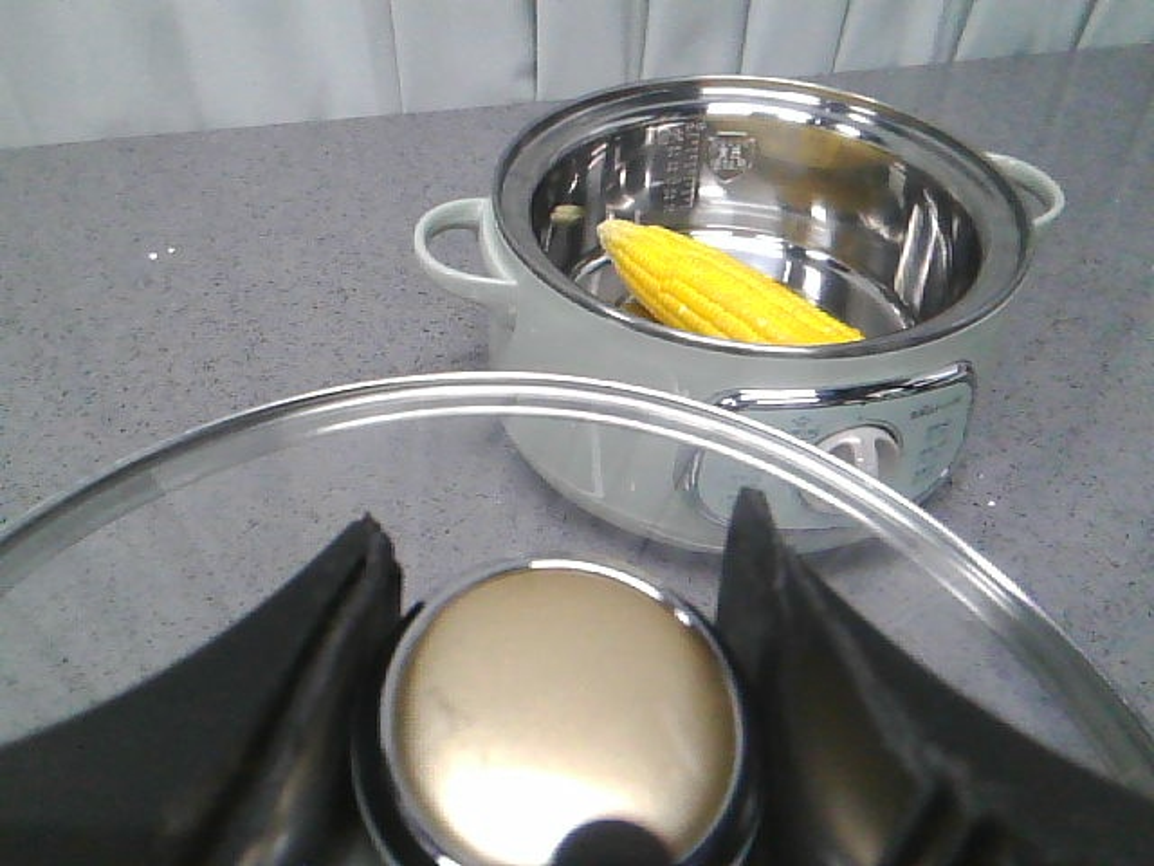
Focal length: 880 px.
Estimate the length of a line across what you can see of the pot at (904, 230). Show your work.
Actual size ≈ 21.8 cm
Opposite edges: (496, 175), (994, 331)
Apparent size = √((994 - 496)² + (331 - 175)²) = 522 px
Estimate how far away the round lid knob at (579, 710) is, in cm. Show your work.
Actual size ≈ 3.7 cm
Opposite edges: (382, 721), (735, 702)
Apparent size = √((735 - 382)² + (721 - 702)²) = 354 px
Depth = focal length · actual size / apparent size = 880 · 3.7 / 354 = 9.2 cm
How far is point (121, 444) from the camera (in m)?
0.459
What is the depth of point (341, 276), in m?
0.573
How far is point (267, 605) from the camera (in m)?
0.092
